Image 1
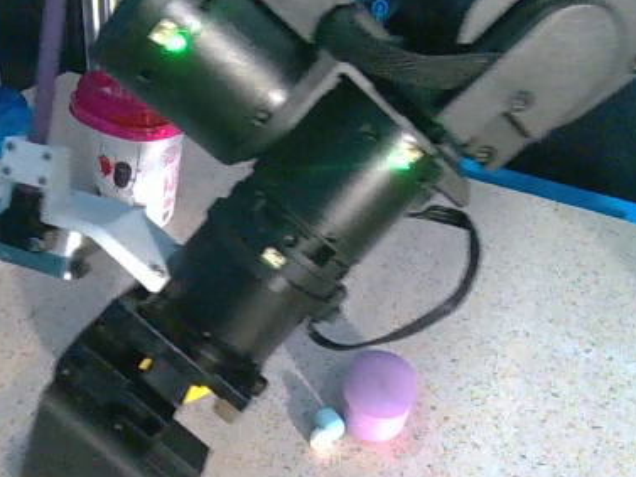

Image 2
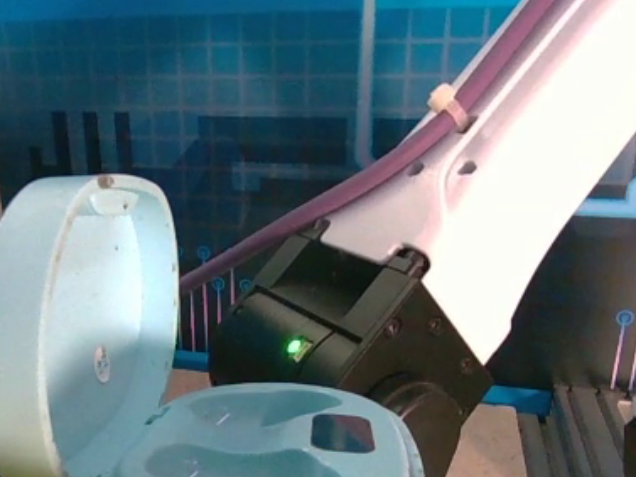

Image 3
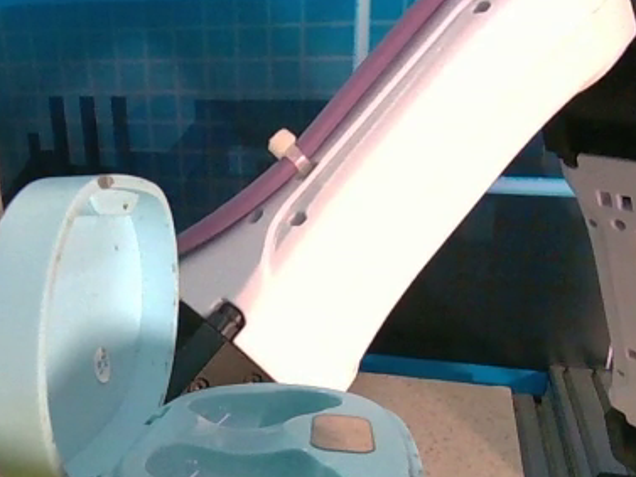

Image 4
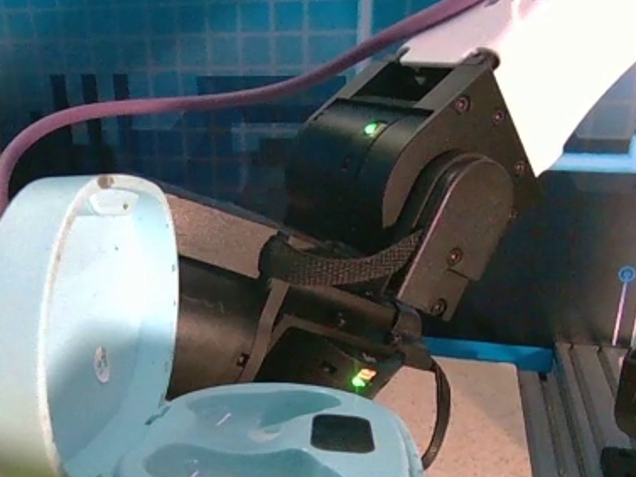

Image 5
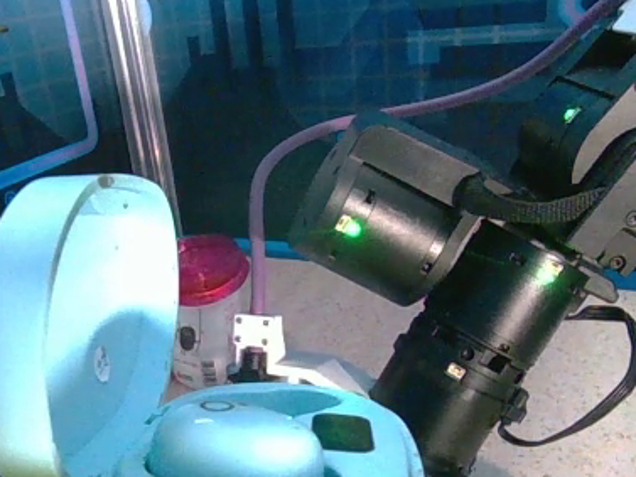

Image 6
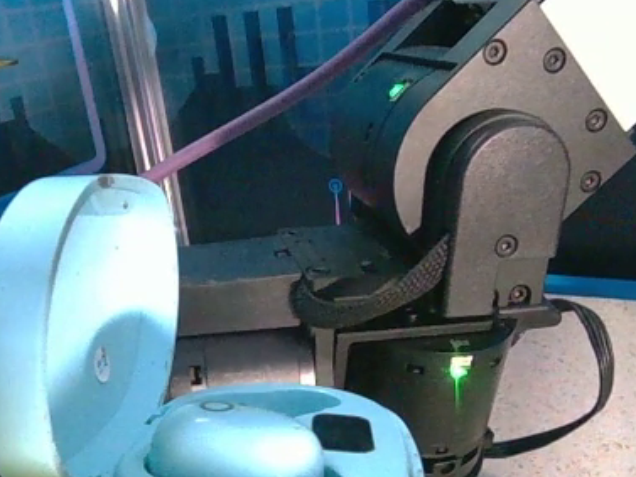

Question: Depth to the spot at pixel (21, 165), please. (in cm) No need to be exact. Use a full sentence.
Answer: From where the picture was taken, the spot at pixel (21, 165) is about 70 centimetres away.

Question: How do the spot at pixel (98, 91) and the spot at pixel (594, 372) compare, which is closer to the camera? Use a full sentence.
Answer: Between the spot at pixel (98, 91) and the spot at pixel (594, 372), the one closer to the camera is the spot at pixel (594, 372).

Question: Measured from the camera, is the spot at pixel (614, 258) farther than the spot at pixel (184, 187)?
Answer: Nope

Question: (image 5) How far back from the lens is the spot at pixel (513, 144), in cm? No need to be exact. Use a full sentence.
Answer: The spot at pixel (513, 144) is at a depth of 71 centimetres.

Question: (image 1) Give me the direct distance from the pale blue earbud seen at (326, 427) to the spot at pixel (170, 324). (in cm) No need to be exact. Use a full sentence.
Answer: A string stretched from the pale blue earbud seen at (326, 427) to the spot at pixel (170, 324) would measure 16 centimetres.

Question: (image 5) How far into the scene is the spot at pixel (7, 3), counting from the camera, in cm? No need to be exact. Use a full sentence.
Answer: The distance between the lens and the spot at pixel (7, 3) is 67 centimetres.

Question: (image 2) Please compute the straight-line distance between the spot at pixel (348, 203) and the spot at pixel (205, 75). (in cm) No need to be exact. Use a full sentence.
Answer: The direct distance between the spot at pixel (348, 203) and the spot at pixel (205, 75) works out to 57 centimetres.

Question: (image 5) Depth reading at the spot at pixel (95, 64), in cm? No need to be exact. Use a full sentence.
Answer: Measured from the camera, the spot at pixel (95, 64) is 79 centimetres away.

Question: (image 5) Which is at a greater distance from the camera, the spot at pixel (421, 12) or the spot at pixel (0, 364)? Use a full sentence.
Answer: As for the spot at pixel (421, 12) and the spot at pixel (0, 364), the farther away is the spot at pixel (421, 12).

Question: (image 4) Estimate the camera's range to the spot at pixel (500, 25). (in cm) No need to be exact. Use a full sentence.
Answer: The depth at the spot at pixel (500, 25) is 24 centimetres.

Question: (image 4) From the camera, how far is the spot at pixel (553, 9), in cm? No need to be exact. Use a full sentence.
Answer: From the lens, the spot at pixel (553, 9) is about 24 centimetres away.

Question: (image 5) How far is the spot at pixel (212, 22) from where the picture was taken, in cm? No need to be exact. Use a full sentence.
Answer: The distance between the lens and the spot at pixel (212, 22) is 79 centimetres.

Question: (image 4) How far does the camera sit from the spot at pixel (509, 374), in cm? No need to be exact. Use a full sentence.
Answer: Relative to the camera, the spot at pixel (509, 374) sits at a depth of 70 centimetres.

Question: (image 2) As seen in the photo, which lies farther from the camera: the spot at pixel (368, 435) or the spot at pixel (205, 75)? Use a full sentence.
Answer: Depth comparison of the spot at pixel (368, 435) and the spot at pixel (205, 75): the farther is the spot at pixel (205, 75).

